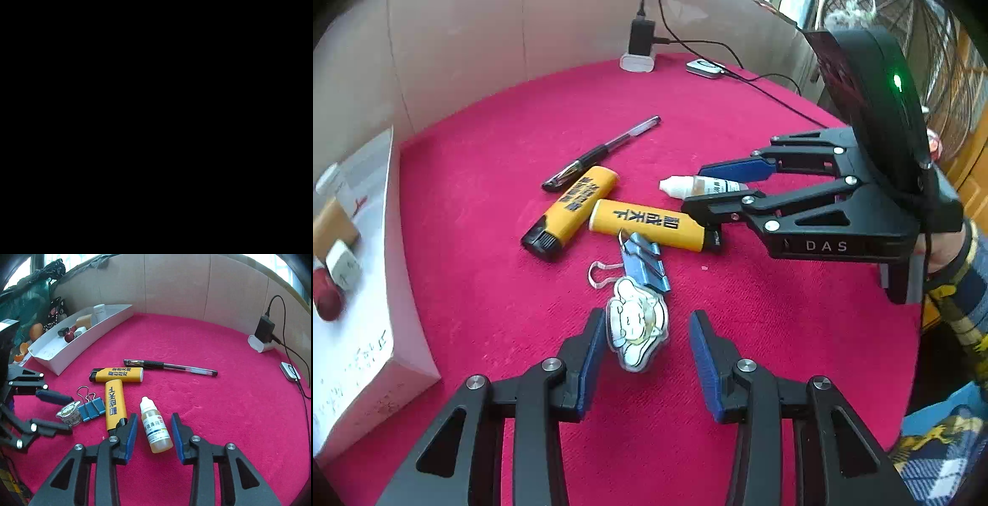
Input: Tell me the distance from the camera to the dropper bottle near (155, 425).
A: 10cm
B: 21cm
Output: A
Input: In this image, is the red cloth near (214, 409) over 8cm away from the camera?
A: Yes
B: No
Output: A
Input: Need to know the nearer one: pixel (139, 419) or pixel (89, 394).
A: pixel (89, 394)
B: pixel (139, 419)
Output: B
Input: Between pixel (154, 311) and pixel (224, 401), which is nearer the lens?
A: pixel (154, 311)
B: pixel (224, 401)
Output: B
